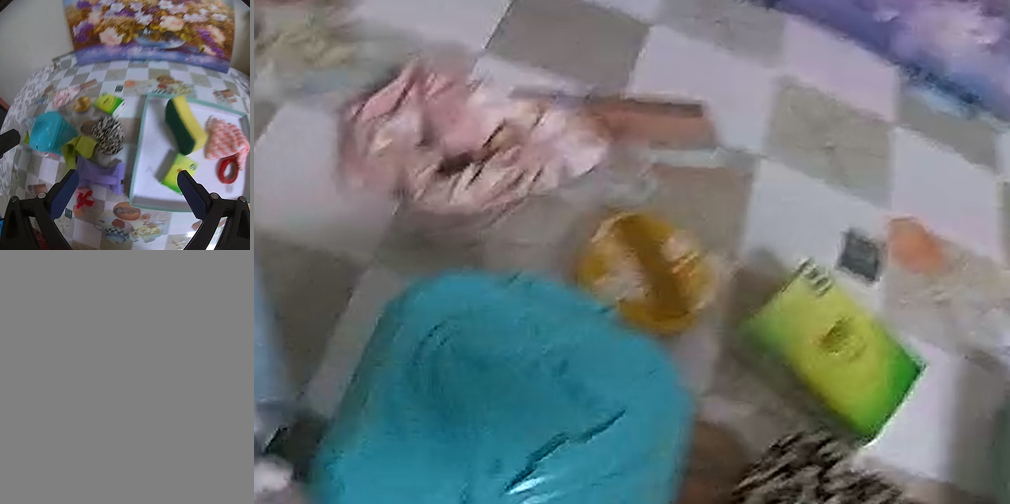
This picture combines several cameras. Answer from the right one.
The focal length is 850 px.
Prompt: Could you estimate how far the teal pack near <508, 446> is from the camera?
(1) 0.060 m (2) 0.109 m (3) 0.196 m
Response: (3)

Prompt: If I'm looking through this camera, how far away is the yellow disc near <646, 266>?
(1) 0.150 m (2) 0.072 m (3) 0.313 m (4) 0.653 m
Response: (3)

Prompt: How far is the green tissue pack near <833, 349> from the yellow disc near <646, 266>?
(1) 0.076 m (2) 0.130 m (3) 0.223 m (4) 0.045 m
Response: (1)

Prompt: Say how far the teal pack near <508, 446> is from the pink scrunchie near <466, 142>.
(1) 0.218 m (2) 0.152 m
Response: (2)

